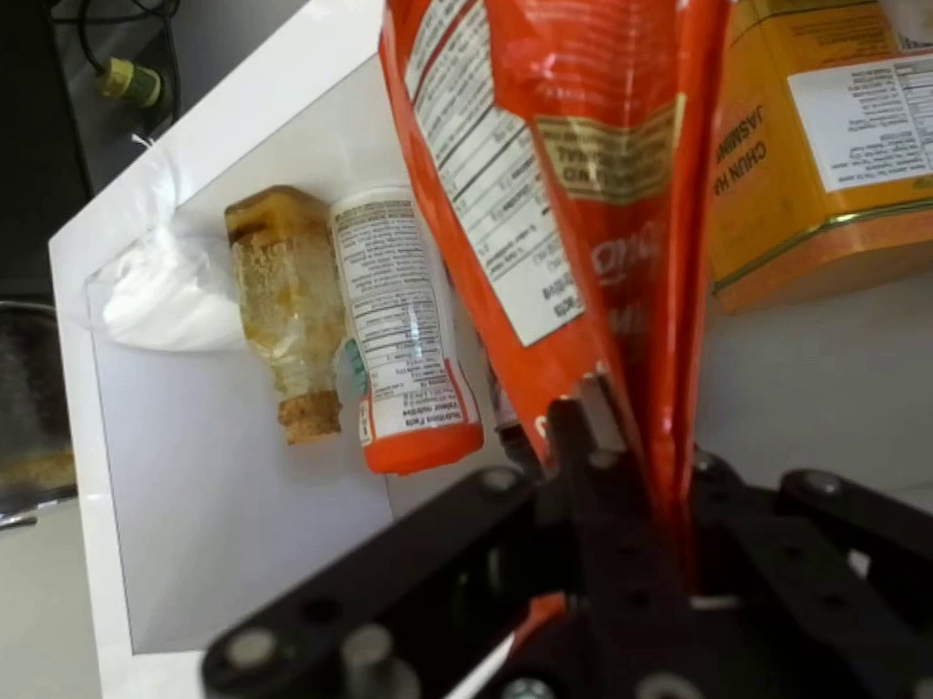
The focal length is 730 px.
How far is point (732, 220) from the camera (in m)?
0.285
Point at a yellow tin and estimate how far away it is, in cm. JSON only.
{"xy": [836, 168], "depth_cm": 25.2}
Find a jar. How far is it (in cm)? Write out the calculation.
Location: (405, 328)
Edges: (372, 188), (428, 469)
Apparent span = sqrt((428 - 372)**2 + (469 - 188)**2) = 287 px
True span ~ 14.4 cm
Distance = focal length * true span / apparent span = 730 * 14.4 / 287 = 36.6 cm
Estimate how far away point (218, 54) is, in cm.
71.1
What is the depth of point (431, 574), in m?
0.098
